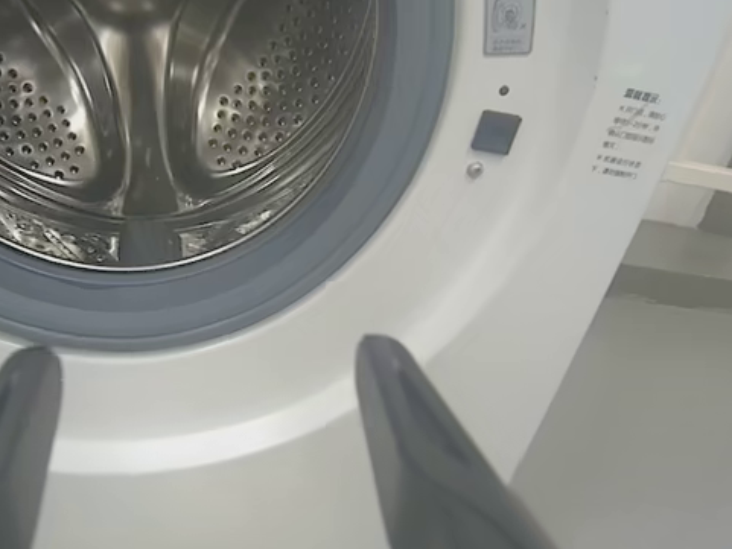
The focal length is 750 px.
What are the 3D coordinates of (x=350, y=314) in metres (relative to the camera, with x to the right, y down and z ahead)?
(-0.010, 0.025, 0.452)

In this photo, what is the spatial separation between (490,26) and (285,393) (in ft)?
0.79

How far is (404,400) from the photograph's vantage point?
0.09 m

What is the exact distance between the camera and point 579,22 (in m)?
0.39

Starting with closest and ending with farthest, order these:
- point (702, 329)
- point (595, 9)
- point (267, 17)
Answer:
point (595, 9), point (267, 17), point (702, 329)

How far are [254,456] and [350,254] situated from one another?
14.3 centimetres

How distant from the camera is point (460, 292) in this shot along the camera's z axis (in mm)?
451

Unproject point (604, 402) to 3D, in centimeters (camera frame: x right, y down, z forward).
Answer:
(34.1, 18.8, 115.7)

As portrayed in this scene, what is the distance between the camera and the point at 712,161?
164.2 cm

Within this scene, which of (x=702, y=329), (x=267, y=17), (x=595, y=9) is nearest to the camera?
(x=595, y=9)

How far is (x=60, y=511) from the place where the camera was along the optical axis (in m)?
0.44

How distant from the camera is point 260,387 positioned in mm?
459

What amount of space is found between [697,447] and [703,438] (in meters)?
0.03

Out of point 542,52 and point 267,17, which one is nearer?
point 542,52

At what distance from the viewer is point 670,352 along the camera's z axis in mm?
1365

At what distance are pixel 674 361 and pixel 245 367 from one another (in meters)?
1.06

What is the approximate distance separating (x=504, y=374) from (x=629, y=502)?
57.7 cm

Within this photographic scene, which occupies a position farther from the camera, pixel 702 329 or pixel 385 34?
pixel 702 329

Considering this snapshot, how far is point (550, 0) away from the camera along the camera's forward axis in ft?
1.27

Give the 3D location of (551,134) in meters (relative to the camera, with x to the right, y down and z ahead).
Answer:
(0.096, -0.074, 0.419)

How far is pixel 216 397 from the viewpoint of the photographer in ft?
1.49

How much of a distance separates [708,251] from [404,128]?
56.92 inches

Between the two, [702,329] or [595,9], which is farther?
[702,329]
